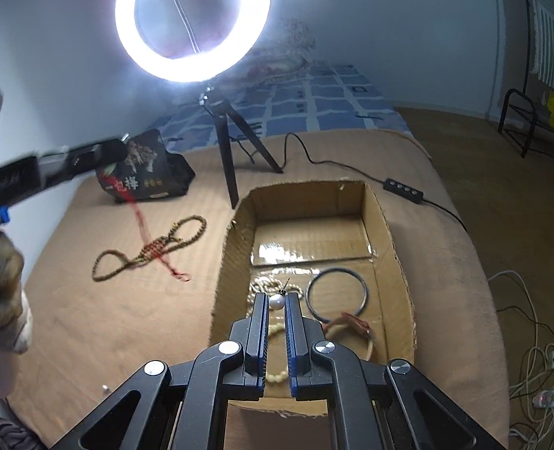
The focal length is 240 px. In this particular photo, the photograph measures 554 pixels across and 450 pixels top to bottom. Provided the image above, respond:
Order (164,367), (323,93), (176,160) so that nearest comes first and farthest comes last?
1. (164,367)
2. (176,160)
3. (323,93)

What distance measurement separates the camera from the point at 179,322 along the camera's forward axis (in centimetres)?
27.4

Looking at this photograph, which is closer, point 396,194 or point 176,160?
point 396,194

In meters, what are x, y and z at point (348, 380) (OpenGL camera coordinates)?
(0.021, -0.045, -0.058)

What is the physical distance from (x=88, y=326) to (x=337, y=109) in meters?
0.815

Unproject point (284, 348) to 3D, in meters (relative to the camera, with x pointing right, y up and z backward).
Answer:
(0.007, -0.127, -0.228)

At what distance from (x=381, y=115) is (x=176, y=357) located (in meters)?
0.734

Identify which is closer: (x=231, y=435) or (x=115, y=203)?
(x=231, y=435)

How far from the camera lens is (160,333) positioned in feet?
0.873

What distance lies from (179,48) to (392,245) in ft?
1.269

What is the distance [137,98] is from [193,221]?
879 millimetres

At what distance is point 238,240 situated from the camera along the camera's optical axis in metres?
0.295

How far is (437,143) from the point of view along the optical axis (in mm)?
1037

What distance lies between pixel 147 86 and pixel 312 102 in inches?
31.42

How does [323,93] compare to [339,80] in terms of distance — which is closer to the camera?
[323,93]

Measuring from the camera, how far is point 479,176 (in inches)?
32.43

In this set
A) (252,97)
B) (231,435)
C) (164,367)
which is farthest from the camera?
(252,97)

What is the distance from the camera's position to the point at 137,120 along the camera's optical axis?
885 mm

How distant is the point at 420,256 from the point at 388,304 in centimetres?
10.1

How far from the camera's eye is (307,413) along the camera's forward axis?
0.136 meters

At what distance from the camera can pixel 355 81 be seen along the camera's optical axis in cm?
89.7

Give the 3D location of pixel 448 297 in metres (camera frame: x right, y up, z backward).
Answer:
(0.209, -0.085, -0.233)

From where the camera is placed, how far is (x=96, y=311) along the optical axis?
0.989 ft
